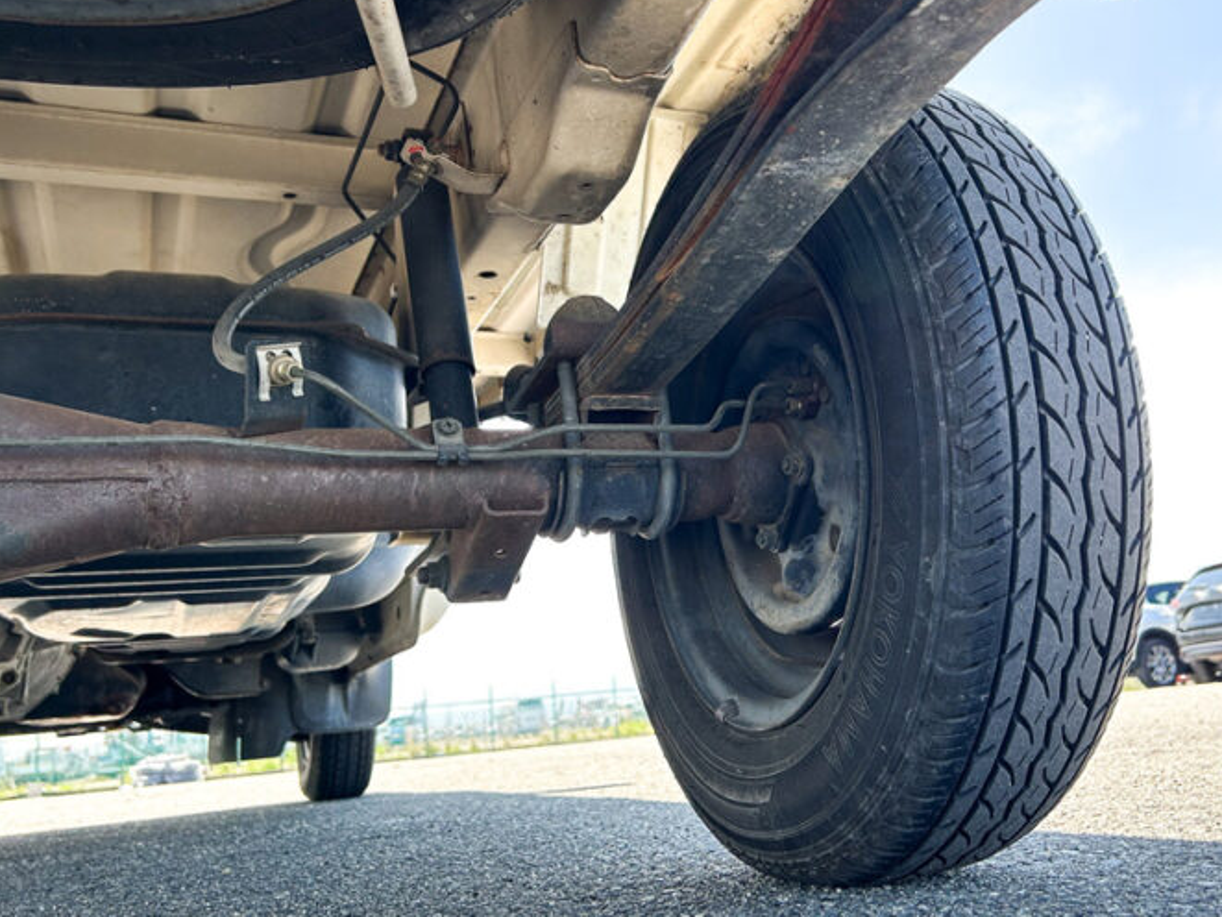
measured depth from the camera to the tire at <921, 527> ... 103.3 centimeters
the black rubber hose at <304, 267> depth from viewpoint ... 115.3 centimeters
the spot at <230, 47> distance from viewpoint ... 100.9 centimeters
